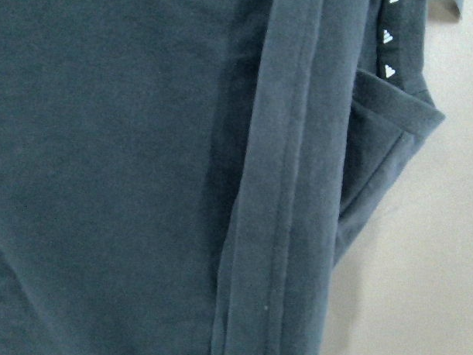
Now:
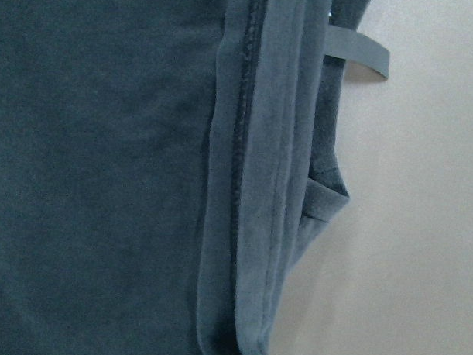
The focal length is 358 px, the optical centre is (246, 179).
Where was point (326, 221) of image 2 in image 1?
[424, 137]
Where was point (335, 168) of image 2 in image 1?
[426, 90]
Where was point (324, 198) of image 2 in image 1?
[423, 114]
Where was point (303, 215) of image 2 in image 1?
[404, 130]
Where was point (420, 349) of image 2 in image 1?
out of view
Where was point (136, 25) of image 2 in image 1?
out of view
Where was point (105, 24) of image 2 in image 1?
out of view
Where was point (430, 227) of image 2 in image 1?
out of view
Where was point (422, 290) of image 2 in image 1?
out of view
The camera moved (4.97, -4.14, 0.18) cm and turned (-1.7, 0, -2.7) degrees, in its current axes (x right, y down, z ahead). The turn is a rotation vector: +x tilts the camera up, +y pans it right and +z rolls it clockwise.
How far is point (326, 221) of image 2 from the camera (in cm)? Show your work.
In image 1: (424, 137)
Lens distortion: small
Without the rotation = (424, 137) rotated by (1.7, 0, 2.7) degrees = (427, 135)
Shift in x = 427 - 326 = 101 px
Pixels from centre = 427 - 246 = 181 px
Depth = (focal length * move right - pixels from centre * move ahead) / shift = (358 * 4.97 - 181 * 0.18) / 101 = (1779.26 - 32.58) / 101 = 1746.68 / 101 = 17.3 cm
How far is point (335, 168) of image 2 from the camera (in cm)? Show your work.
In image 1: (426, 90)
Lens distortion: small
Without the rotation = (426, 90) rotated by (1.7, 0, 2.7) degrees = (432, 87)
Shift in x = 432 - 335 = 97 px
Pixels from centre = 432 - 246 = 186 px
Depth = (focal length * move right - pixels from centre * move ahead) / shift = (358 * 4.97 - 186 * 0.18) / 97 = (1779.26 - 33.48) / 97 = 1745.78 / 97 = 18.0 cm
